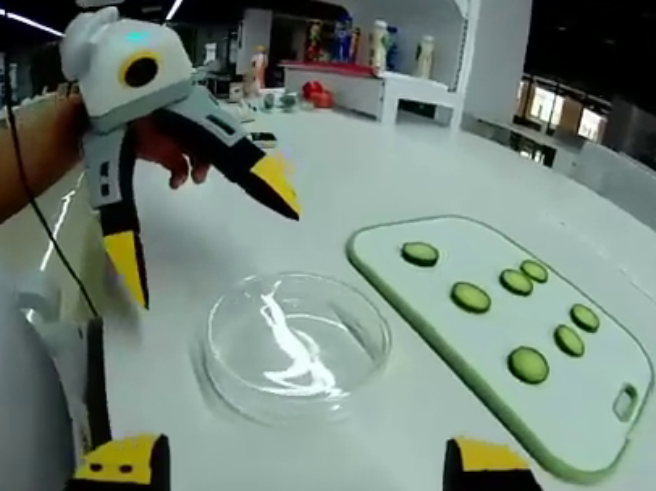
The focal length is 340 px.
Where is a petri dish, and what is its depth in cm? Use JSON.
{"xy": [294, 341], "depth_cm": 20.3}
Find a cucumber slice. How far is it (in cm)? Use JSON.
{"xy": [527, 365], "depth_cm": 17.9}
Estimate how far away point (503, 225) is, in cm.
37.9
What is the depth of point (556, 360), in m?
0.189
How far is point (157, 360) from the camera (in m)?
0.181
